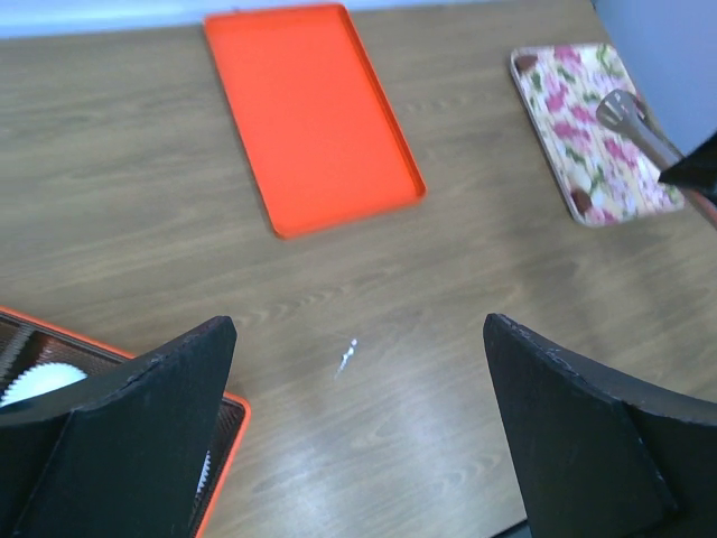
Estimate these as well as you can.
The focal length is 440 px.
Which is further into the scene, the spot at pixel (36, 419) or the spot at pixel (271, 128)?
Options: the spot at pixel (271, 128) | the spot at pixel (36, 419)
the spot at pixel (271, 128)
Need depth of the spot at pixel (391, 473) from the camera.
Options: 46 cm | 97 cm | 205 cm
46 cm
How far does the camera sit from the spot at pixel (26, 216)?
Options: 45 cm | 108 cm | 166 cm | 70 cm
45 cm
